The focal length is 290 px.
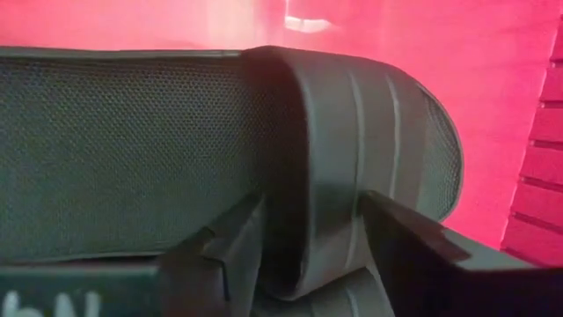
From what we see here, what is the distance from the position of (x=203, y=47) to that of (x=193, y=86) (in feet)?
0.184

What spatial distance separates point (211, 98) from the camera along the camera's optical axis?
0.107 m

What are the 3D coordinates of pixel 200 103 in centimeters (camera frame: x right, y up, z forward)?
(-3.0, 2.0, 10.8)

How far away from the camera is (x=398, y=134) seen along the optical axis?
11.3cm

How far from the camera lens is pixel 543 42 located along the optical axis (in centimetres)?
22.4

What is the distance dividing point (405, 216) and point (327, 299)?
0.205ft

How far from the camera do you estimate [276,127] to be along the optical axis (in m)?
0.102

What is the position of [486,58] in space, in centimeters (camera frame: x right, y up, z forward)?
(15.5, 7.5, 21.5)

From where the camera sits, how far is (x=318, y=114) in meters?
0.091

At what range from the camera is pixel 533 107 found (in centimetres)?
23.8

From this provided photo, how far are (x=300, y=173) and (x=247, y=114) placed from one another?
3.1 cm

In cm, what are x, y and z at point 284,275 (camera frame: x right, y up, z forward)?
(0.1, -4.3, 10.5)

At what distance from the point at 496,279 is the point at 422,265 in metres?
0.021

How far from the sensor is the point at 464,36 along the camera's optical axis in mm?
205

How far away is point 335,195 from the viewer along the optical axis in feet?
0.322

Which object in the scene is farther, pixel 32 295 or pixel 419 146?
pixel 419 146

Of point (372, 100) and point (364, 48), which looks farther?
point (364, 48)

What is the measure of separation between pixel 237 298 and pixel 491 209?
26.8cm

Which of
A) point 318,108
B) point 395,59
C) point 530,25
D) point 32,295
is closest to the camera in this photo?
point 32,295

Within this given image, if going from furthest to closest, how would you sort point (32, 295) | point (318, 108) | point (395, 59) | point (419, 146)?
point (395, 59)
point (419, 146)
point (318, 108)
point (32, 295)

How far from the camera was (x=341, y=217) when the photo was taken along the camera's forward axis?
10.2 cm

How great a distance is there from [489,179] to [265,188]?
22.9 cm

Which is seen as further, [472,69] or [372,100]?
[472,69]
